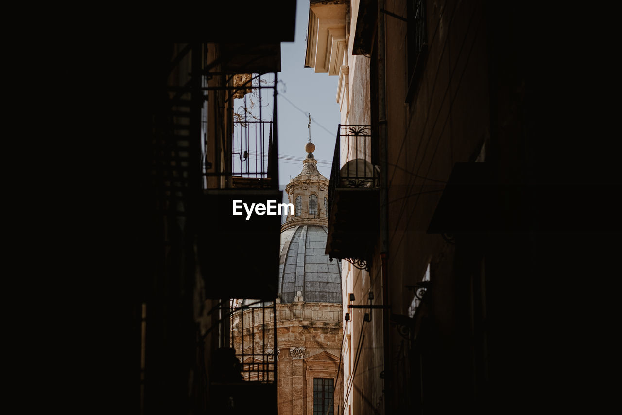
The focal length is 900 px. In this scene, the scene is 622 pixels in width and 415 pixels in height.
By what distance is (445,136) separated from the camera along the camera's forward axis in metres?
7.66

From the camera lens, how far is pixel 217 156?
12.4m

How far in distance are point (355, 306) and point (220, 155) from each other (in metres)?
3.22

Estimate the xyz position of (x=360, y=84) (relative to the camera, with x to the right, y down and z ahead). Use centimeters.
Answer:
(96, -239, 1739)

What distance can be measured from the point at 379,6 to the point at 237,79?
5.60 m

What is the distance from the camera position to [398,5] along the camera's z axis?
11.5 metres

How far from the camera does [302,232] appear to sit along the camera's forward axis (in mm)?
63500

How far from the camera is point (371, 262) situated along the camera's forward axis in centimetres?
1515

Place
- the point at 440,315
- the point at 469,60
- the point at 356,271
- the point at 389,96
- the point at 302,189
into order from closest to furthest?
the point at 469,60, the point at 440,315, the point at 389,96, the point at 356,271, the point at 302,189

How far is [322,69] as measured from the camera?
78.0 feet

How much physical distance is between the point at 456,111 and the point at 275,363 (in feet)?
15.0

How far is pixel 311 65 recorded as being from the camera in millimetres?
23969

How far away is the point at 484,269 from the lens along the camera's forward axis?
601cm

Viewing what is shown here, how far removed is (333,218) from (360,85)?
4.05m

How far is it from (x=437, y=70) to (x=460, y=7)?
1.12m

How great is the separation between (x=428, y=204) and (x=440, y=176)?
0.59m

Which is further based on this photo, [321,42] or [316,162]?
[316,162]

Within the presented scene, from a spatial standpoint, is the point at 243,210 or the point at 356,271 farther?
the point at 356,271

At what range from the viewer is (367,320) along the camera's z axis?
14.6 metres

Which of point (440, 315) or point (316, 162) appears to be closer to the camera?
point (440, 315)

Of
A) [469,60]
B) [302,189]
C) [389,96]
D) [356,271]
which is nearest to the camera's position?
[469,60]

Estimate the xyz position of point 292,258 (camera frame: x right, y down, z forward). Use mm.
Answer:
(-1277, 3577, 62781)

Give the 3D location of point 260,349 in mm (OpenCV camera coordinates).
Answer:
(-2886, 8066, 50906)
